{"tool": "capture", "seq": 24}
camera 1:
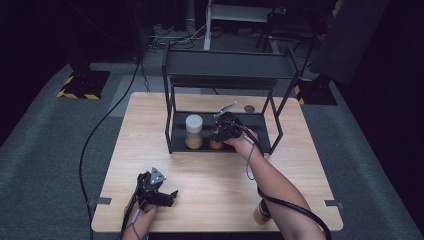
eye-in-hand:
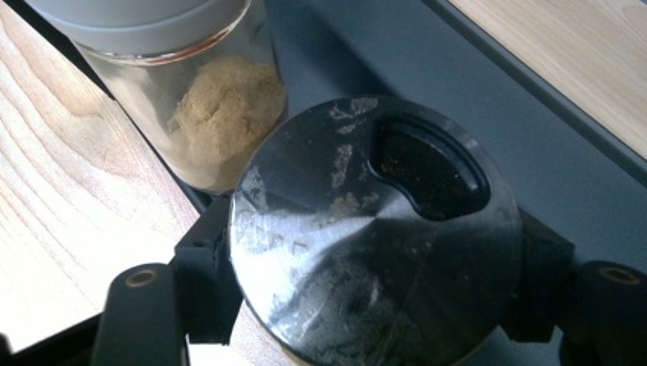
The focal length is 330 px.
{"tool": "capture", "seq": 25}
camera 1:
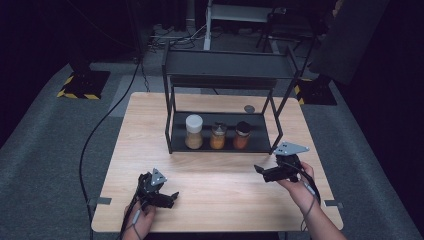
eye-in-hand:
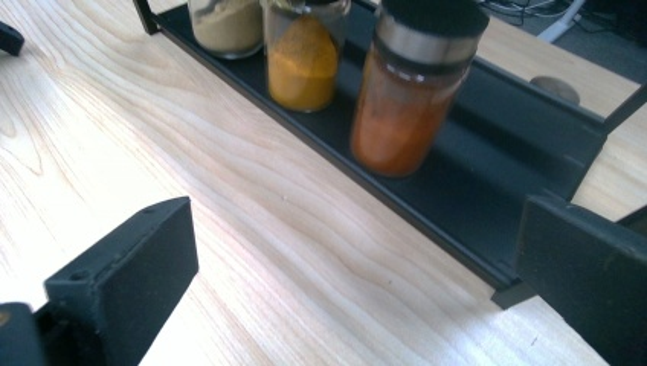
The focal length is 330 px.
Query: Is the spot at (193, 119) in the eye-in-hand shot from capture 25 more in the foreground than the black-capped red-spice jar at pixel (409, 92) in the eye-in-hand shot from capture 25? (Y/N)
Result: N.
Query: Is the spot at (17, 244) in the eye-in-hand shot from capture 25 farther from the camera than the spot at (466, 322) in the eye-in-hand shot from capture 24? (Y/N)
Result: Y.
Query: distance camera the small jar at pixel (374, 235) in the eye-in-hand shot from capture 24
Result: 6.6 centimetres.
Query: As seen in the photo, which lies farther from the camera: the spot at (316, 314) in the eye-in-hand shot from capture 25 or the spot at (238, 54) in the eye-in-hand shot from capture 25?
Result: The spot at (238, 54) in the eye-in-hand shot from capture 25.
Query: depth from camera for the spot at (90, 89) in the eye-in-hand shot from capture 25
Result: 28.9 centimetres.
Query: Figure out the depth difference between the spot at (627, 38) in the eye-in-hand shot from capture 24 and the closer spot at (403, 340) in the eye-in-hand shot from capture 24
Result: 19.4 centimetres.
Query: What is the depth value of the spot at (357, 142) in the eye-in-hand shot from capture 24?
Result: 7.4 centimetres.
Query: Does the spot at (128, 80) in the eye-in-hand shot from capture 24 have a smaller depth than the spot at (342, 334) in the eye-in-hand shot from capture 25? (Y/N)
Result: Y.
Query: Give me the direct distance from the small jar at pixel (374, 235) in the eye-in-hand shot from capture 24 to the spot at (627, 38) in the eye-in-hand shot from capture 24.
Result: 31.8 centimetres.
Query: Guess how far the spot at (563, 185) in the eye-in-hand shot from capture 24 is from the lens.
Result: 20.9 centimetres.
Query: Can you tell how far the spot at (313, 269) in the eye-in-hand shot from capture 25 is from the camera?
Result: 21.0 centimetres.
